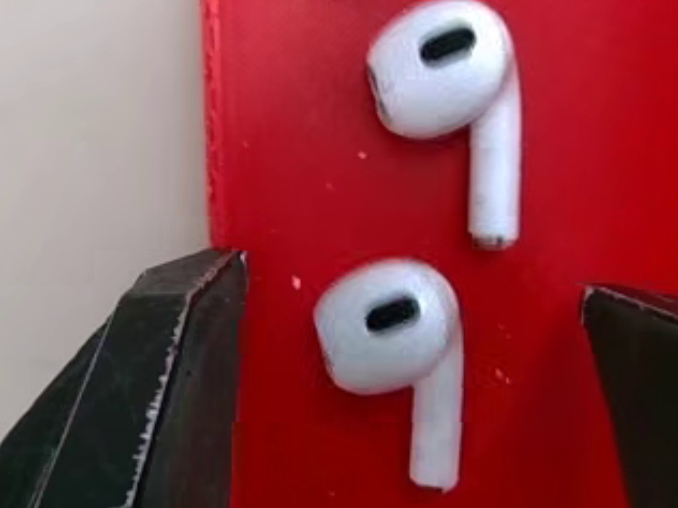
the earbuds at (395,337) observed depth:
10.1 centimeters
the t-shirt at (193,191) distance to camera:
Not in view
